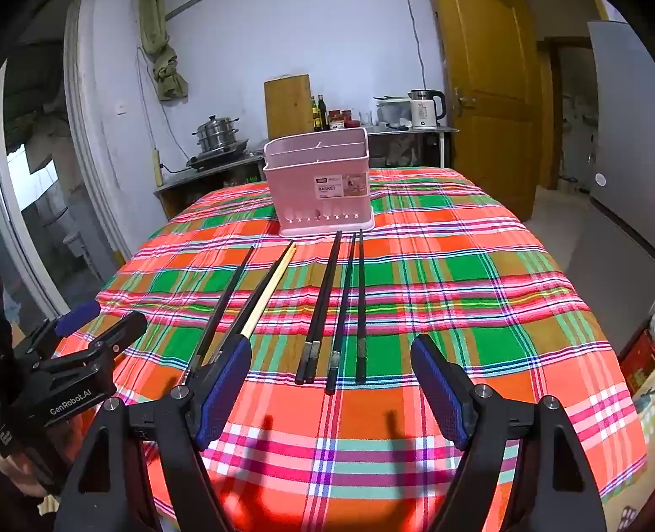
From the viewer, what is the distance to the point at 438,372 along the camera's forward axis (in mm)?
84

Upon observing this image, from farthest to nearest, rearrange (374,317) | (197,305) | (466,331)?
(197,305) > (374,317) > (466,331)

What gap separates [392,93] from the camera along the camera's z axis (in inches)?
58.26

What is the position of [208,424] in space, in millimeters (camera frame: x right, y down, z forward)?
(-37, 49, 63)

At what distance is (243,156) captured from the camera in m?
1.333

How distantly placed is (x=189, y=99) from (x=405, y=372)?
2.099 m

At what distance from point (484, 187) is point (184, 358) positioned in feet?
6.244

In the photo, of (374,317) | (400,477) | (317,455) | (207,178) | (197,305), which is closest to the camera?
(400,477)

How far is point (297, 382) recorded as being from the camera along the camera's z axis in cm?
18.9

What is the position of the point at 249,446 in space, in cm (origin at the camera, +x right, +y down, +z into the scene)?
(-5.5, 12.8, 14.5)

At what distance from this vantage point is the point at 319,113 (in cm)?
152.1

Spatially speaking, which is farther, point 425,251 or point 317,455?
point 425,251

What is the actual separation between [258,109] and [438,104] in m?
1.179

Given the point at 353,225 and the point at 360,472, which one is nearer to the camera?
the point at 360,472

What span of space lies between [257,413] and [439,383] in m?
0.146

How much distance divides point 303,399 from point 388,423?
0.216 feet

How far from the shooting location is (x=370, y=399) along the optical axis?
0.550 feet

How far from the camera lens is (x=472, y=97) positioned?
116.6cm

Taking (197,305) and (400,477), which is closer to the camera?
(400,477)

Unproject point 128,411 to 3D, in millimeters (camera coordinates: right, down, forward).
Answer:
(-70, 50, 60)

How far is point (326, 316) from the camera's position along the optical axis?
0.800ft

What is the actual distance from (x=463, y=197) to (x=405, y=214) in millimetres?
125

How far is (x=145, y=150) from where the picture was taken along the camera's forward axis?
1.170m
